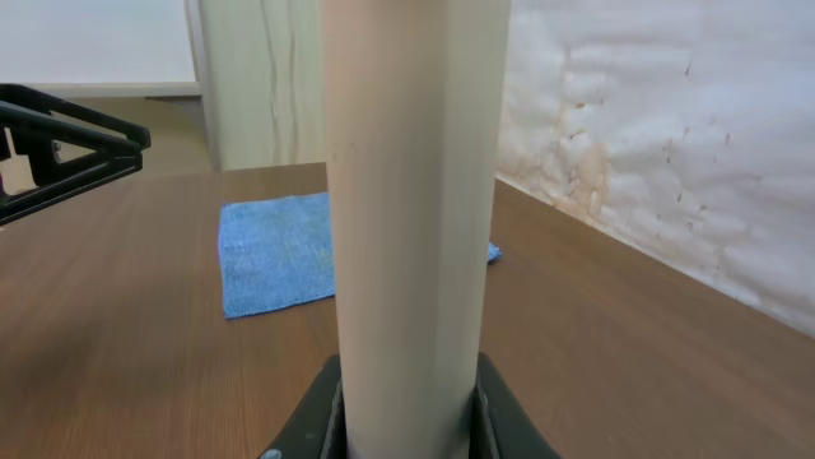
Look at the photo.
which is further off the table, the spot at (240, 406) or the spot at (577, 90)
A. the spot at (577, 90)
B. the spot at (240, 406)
A. the spot at (577, 90)
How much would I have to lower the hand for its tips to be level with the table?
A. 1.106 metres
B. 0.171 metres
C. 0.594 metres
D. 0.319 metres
B. 0.171 metres
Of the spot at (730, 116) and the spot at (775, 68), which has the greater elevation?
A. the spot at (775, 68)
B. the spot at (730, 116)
A. the spot at (775, 68)
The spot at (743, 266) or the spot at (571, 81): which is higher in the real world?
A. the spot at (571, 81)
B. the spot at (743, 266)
A. the spot at (571, 81)
